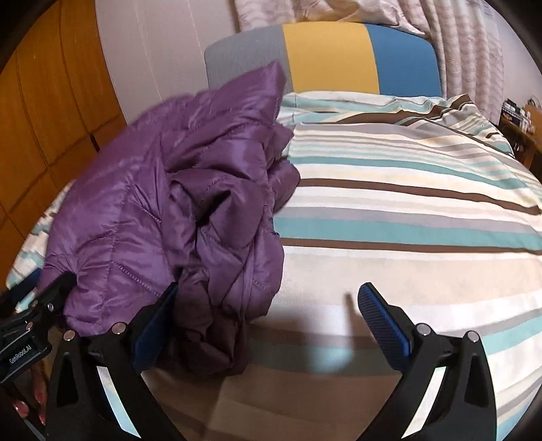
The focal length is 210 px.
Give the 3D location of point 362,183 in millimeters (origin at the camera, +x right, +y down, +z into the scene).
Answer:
(100, -48, 208)

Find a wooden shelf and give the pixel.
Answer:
(529, 144)

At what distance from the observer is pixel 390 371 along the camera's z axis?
0.274ft

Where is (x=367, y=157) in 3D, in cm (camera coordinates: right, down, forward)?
(12.7, -9.2, 24.3)

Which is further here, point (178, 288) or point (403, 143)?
point (403, 143)

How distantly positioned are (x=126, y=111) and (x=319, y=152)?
1708 millimetres

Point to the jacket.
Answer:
(142, 210)

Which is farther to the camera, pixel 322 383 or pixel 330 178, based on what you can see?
pixel 330 178

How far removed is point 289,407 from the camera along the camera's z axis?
82mm

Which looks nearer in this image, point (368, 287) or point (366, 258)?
point (368, 287)

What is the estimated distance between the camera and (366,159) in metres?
0.240

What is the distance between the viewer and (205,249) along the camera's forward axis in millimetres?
106

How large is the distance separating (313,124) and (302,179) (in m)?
0.180

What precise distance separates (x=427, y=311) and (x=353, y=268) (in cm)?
6.4

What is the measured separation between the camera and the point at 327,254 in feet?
0.499

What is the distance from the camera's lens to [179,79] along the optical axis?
998 millimetres

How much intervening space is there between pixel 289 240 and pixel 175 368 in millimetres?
129

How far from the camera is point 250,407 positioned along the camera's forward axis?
8.4 centimetres

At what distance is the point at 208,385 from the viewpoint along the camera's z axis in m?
0.096
